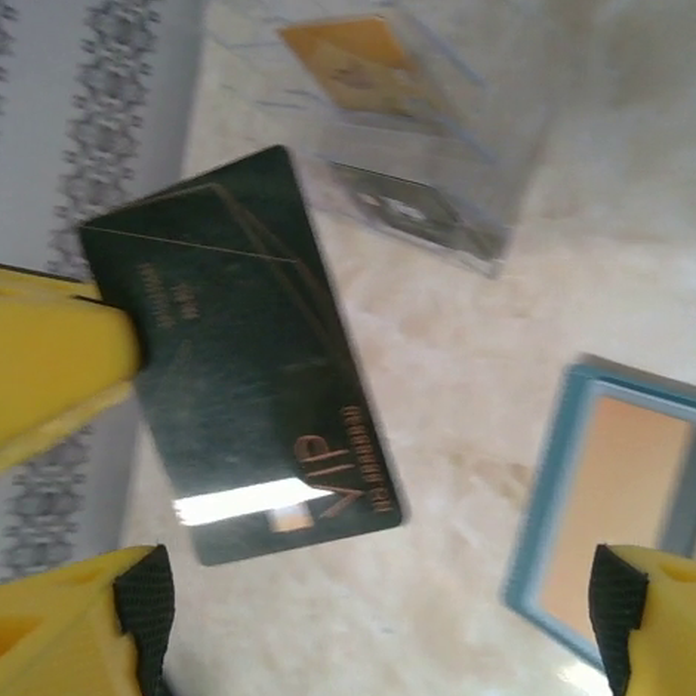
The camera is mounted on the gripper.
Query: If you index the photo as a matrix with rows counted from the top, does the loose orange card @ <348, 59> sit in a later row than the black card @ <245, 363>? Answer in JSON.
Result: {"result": "no"}
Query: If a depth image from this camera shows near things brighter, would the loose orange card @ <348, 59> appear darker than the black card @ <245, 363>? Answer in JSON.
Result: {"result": "yes"}
